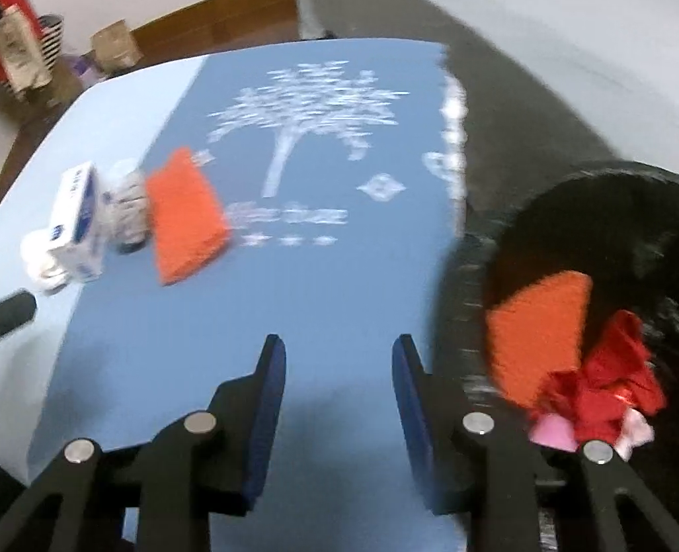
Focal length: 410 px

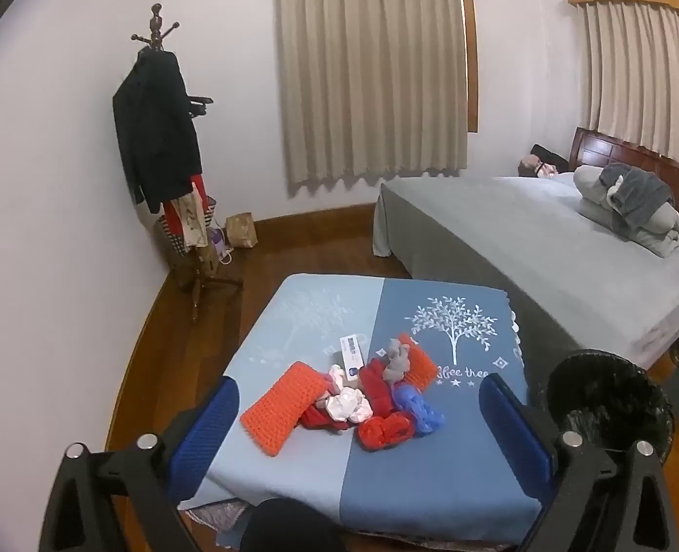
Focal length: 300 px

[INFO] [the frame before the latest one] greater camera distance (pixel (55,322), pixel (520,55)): pixel (520,55)
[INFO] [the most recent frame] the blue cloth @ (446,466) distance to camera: 35.2 centimeters
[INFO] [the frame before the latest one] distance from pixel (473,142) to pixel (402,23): 37.4 centimeters
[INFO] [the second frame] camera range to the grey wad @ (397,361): 48.8 centimeters
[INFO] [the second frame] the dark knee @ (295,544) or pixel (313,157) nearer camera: the dark knee @ (295,544)
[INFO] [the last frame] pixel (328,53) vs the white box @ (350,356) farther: pixel (328,53)
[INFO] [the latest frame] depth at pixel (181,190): 119.5 centimeters
